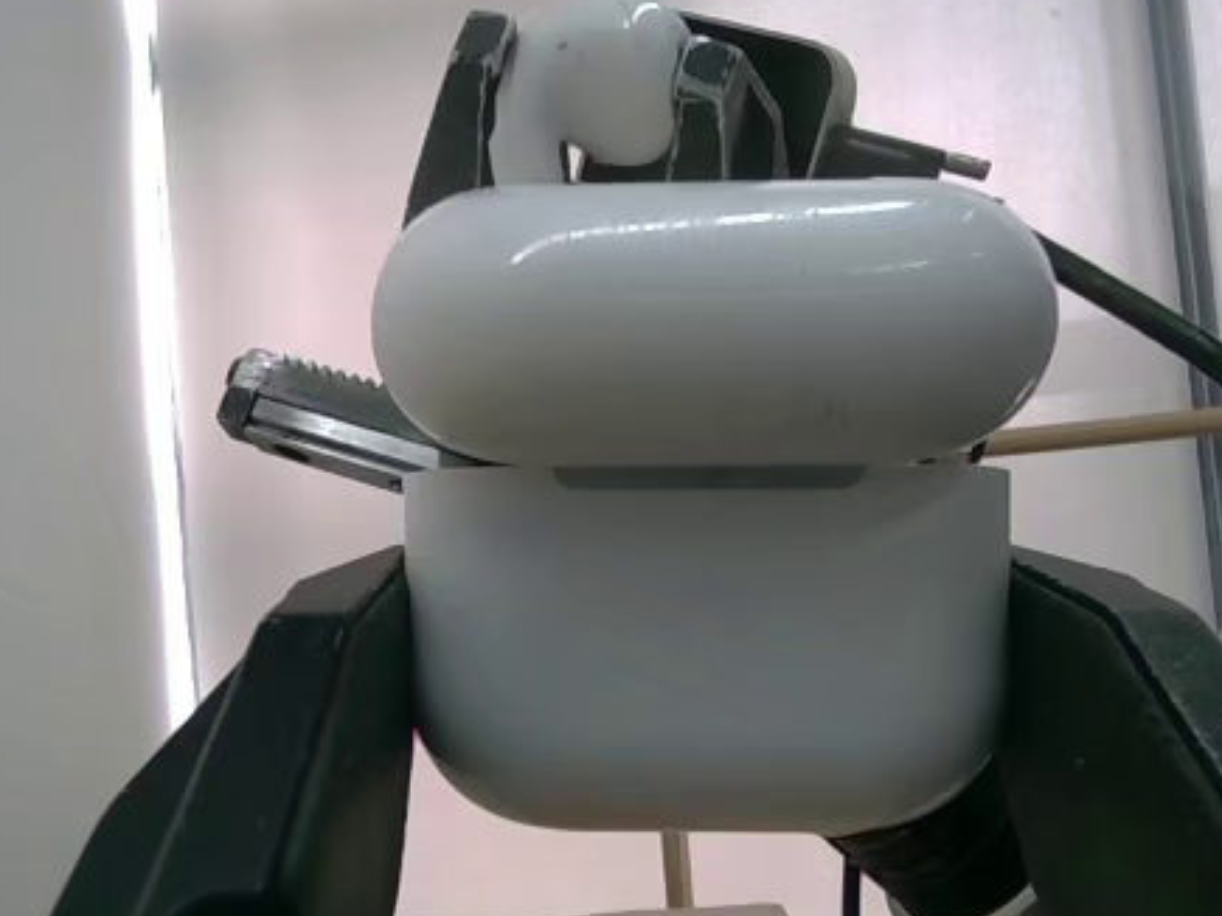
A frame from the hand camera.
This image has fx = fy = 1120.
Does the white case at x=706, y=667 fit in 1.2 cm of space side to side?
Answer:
no
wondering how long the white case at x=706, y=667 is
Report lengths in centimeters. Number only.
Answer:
4.7
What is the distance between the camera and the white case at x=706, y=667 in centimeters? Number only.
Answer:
8.7
